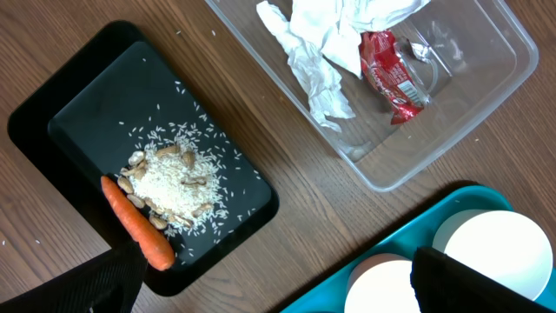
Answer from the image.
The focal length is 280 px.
> State whether the gripper appears to the left or right of the carrot in the photo.
A. right B. left
A.
> Pick right or left: which way should the red wrapper move to be centred horizontally in this photo?
A. left B. right
A.
> Does going left move the gripper away from the black tray at (x=107, y=89)?
A. Yes B. No
B.
> To bring the red wrapper over to the carrot, does the robot need to move it down or up in the image?
A. down B. up
A.
